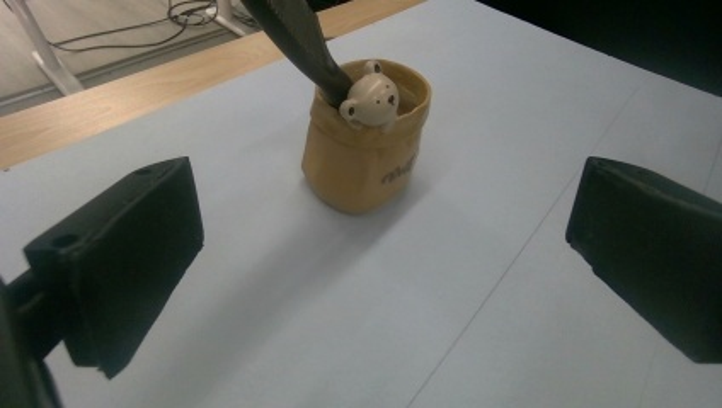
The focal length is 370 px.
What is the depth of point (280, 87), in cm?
35.7
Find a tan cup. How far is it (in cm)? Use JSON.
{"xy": [356, 165], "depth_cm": 22.9}
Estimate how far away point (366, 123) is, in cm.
19.8
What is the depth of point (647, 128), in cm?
38.2
